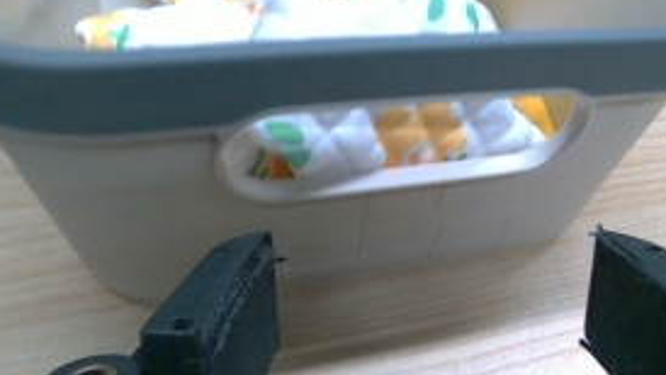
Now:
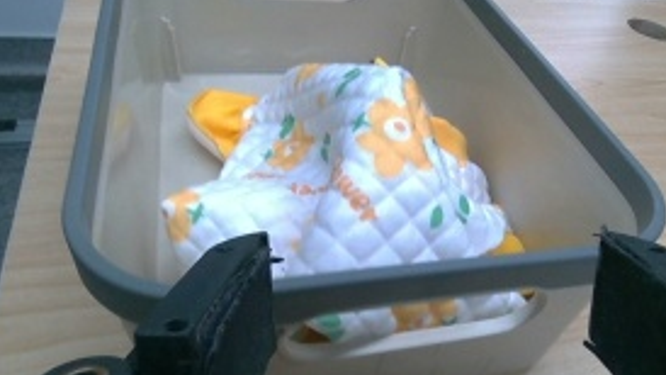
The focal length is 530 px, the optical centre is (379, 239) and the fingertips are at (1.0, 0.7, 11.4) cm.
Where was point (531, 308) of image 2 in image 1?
[564, 134]
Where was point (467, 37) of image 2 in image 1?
out of view
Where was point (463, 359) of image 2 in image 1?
[474, 216]
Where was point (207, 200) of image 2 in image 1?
[135, 21]
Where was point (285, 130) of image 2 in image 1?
out of view
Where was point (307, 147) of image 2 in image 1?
out of view
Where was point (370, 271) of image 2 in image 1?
[336, 44]
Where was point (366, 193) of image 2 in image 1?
out of view
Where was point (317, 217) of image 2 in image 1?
[269, 4]
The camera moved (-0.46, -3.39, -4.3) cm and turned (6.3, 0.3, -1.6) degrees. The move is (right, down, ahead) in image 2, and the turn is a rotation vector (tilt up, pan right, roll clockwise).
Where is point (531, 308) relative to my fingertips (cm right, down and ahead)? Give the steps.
In image 1: (564, 134)
Lens distortion: small
Corrected for the turn = (564, 134) rotated by (-6.3, -0.3, 1.6) degrees = (560, 199)
Parallax in y = 199 - 308 = -109 px
Pixels from centre = 199 - 239 = -40 px
Depth = (focal length × move down - pixels from centre × move ahead) / parallax = (530 × (-3.39) - (-40) × (-4.3)) / (-109) = (-1796.7 - 172) / (-109) = -1968.7 / (-109) = 18.1 cm
Right of the camera = (x - centre x) × depth / focal length = (531 - 379) × 18.1 / 530 = 5.2 cm
Down from the camera = (y - centre y) × depth / focal length = (308 - 239) × 18.1 / 530 = 2.4 cm
From the fingertips = (right, down, depth) - fingertips = (5.2, 2.4, 18.1) - (1.0, 0.7, 11.4) = (4.2, 1.7, 6.7) cm
Would closing now pinch that exact spot? no
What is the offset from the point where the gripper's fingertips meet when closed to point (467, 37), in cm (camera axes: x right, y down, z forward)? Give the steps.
In image 1: out of view, so can't triangulate
Depth ≈ 31.0 cm
Right of the camera = (x - centre x) × depth / focal length = (467 - 379) × 31.0 / 530 = 5.1 cm
Down from the camera = (y - centre y) × depth / focal length = (37 - 239) × 31.0 / 530 = -11.8 cm
From the fingertips = (right, down, depth) - fingertips = (5.1, -11.8, 31.0) - (1.0, 0.7, 11.4) = (4.1, -12.5, 19.6) cm
Would closing now pinch that exact spot? no
